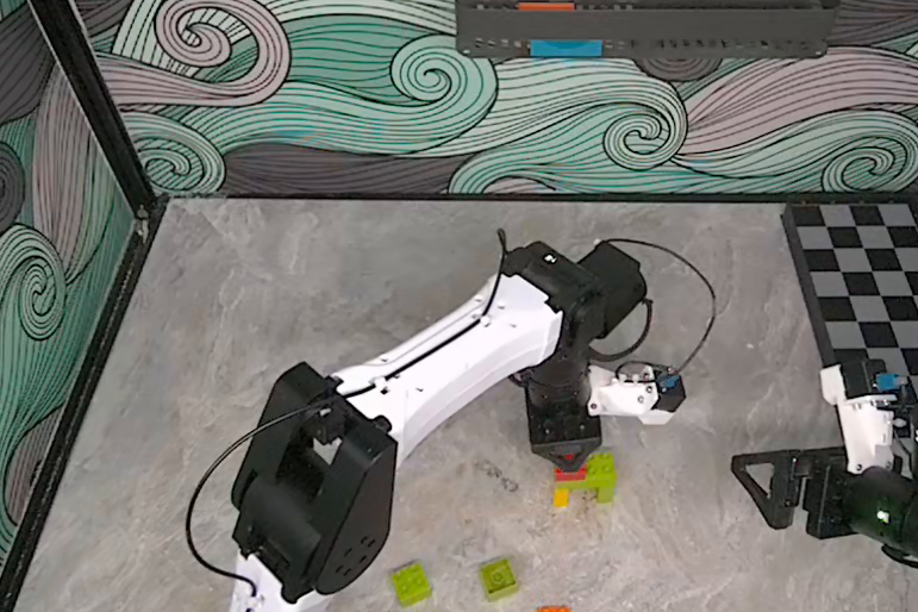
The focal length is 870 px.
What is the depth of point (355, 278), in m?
1.148
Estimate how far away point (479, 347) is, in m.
0.608
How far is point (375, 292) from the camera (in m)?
1.150
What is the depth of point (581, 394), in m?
0.780
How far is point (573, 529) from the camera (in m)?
0.924
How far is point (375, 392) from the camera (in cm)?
55.1
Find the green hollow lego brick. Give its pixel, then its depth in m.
(500, 579), 0.870 m
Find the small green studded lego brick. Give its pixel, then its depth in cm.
(411, 584), 86.8 cm
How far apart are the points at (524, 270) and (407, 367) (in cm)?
14.6
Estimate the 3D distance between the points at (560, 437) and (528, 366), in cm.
15.8
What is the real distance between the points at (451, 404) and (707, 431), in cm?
49.4
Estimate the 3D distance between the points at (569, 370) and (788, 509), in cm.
21.4
